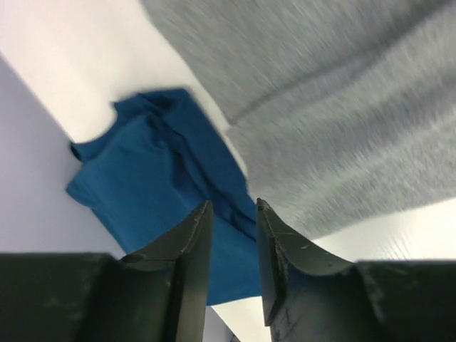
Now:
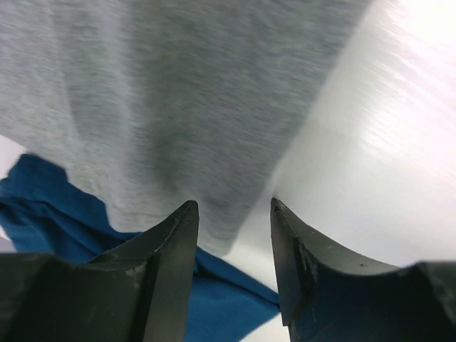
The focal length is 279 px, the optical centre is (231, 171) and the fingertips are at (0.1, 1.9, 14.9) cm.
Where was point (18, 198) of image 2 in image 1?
[166, 124]
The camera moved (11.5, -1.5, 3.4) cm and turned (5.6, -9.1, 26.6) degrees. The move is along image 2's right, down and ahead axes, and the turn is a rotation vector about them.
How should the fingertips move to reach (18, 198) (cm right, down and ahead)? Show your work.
In image 1: (166, 124)
Lens distortion: small
Without the rotation = (166, 124) rotated by (-5.6, 9.1, -26.6) degrees = (203, 175)
Shift in x = 203 - 18 = 185 px
Pixels from centre = 203 - 231 = -28 px
Depth = (focal length × move right - pixels from centre × move ahead) / shift = (279 × 11.5 - (-28) × 3.4) / 185 = (3208.5 - (-95.2)) / 185 = 3303.7 / 185 = 17.9 cm
Right of the camera ≈ -13.8 cm
Down from the camera ≈ 1.8 cm
Offset = (right, down, depth) - fingertips = (-13.8, 1.8, 17.9) - (0.1, 1.9, 14.9) = (-13.9, -0.1, 3.0) cm
Between the fingers? no
